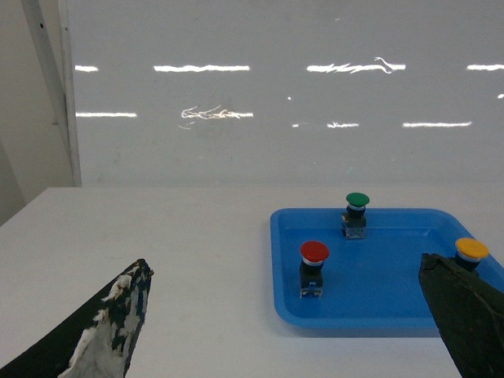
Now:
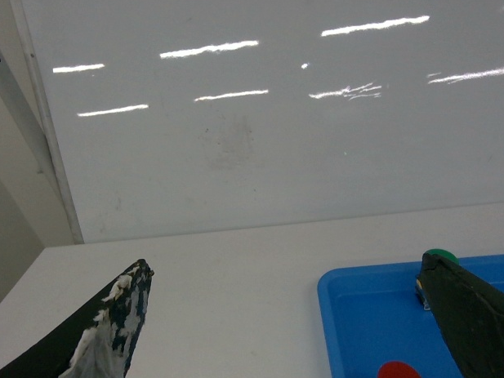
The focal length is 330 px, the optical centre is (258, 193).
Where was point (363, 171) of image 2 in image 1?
[317, 152]
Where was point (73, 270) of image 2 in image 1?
[74, 203]
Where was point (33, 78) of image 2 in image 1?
[64, 46]
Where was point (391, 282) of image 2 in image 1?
[325, 221]
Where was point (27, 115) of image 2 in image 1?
[54, 74]
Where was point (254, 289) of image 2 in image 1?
[222, 222]
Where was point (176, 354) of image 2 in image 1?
[158, 255]
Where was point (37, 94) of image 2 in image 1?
[65, 59]
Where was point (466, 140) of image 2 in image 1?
[396, 136]
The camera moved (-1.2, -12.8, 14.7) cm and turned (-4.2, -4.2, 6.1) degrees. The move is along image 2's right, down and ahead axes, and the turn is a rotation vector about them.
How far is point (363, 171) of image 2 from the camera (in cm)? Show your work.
Same point in image 1: (317, 152)
Lens distortion: small
Corrected for the turn = (317, 152) rotated by (4.2, 4.2, -6.1) degrees = (337, 119)
Disparity in y = 119 - 171 = -52 px
Pixels from centre = 119 - 193 = -74 px
Depth = (focal length * move down - pixels from centre * move ahead) / disparity = (330 * (-12.8) - (-74) * 14.7) / (-52) = (-4224 - (-1087.8)) / (-52) = -3136.2 / (-52) = 60.3 cm
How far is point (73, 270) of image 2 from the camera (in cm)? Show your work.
Same point in image 1: (74, 203)
Lens distortion: small
Corrected for the turn = (74, 203) rotated by (4.2, 4.2, -6.1) degrees = (105, 196)
Disparity in y = 196 - 270 = -74 px
Pixels from centre = 196 - 193 = 3 px
Depth = (focal length * move down - pixels from centre * move ahead) / disparity = (330 * (-12.8) - 3 * 14.7) / (-74) = (-4224 - 44.1) / (-74) = -4268.1 / (-74) = 57.7 cm
